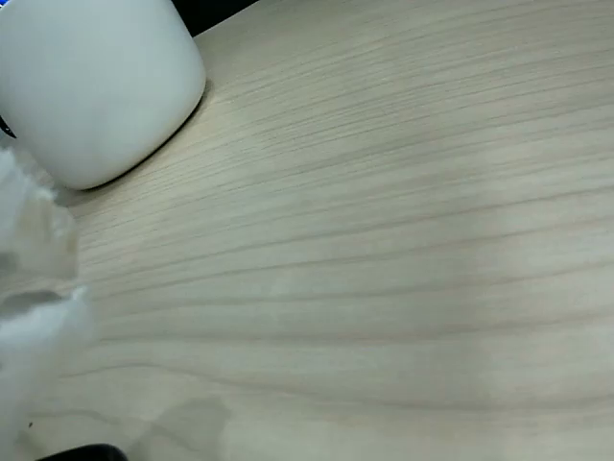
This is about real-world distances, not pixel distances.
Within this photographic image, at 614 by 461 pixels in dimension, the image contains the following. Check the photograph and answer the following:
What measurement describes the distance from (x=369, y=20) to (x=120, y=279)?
0.130 meters

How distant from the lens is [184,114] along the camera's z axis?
20.0 centimetres

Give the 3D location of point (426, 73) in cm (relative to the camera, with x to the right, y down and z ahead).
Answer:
(2.6, -4.7, 15.0)

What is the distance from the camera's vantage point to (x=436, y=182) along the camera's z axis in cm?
11.4

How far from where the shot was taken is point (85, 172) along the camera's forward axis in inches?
7.57

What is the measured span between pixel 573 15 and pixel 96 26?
14.8cm

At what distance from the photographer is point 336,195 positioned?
4.98 inches

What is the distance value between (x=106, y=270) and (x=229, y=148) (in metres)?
0.053

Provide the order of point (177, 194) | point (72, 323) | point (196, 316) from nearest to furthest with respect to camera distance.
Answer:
point (196, 316)
point (72, 323)
point (177, 194)

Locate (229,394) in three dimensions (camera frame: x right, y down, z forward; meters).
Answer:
(-0.018, 0.027, 0.098)

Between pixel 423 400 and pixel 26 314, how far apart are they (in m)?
0.140

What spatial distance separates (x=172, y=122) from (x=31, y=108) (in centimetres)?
5.5

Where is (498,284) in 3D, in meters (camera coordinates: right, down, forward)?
(0.026, 0.007, 0.088)

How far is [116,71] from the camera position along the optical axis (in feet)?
0.561

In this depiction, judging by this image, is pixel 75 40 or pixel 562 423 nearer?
pixel 562 423

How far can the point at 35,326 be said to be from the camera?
153 mm

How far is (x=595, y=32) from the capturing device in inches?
5.06

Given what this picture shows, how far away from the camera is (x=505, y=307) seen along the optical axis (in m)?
0.084

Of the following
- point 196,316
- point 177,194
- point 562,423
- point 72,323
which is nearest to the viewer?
point 562,423

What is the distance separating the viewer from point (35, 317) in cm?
15.7

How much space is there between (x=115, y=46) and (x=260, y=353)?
0.122 meters
